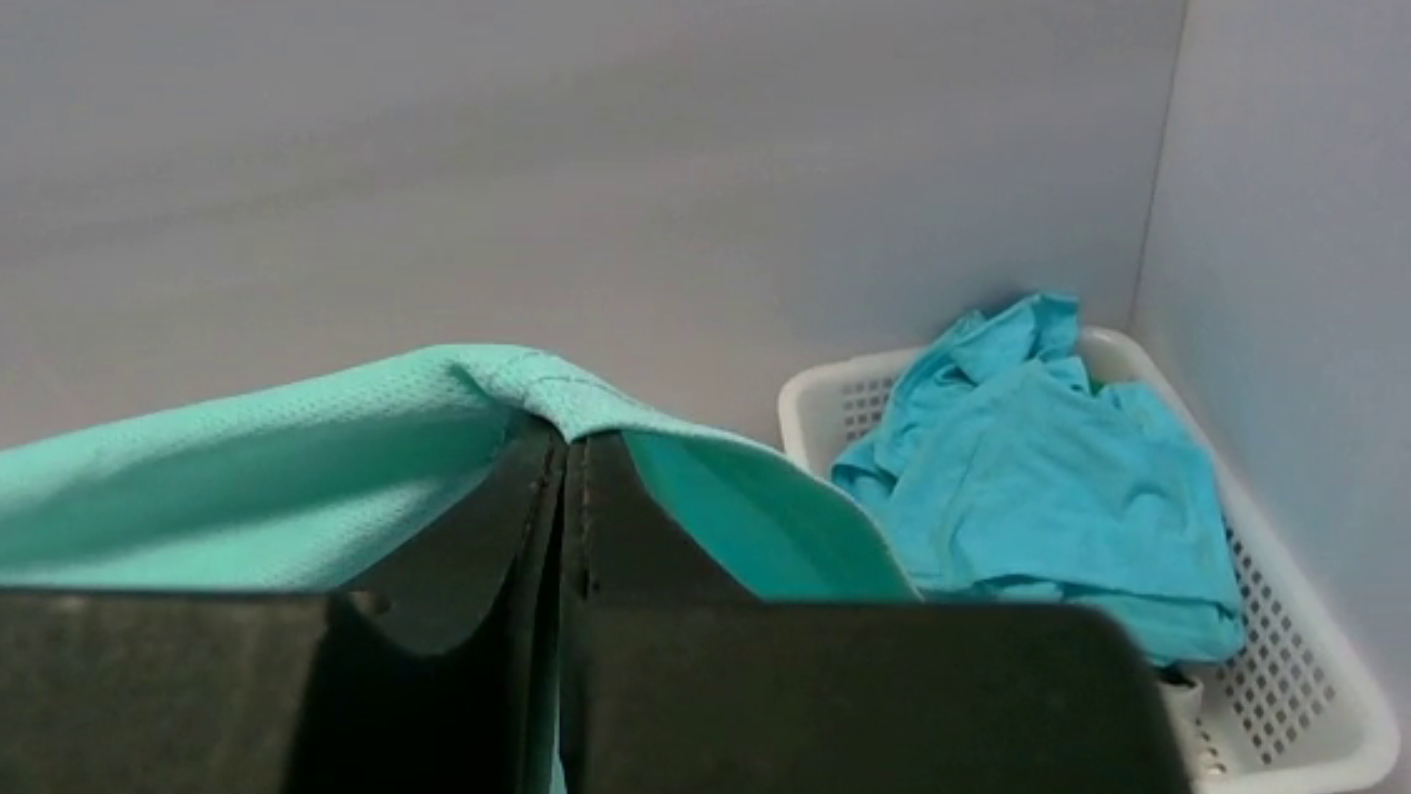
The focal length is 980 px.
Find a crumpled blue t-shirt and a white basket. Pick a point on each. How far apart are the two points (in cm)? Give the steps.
Crumpled blue t-shirt: at (1040, 468), depth ≈ 61.6 cm
White basket: at (1289, 707), depth ≈ 53.3 cm
Difference in the image plane ≈ 15.9 cm
Depth difference = 61.6 - 53.3 = 8.3 cm
Distance = √(difference in the image plane² + depth difference²) = √(15.9² + 8.3²) = 17.9 cm
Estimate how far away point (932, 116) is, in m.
0.62
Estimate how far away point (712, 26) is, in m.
0.58
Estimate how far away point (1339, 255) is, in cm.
47.0
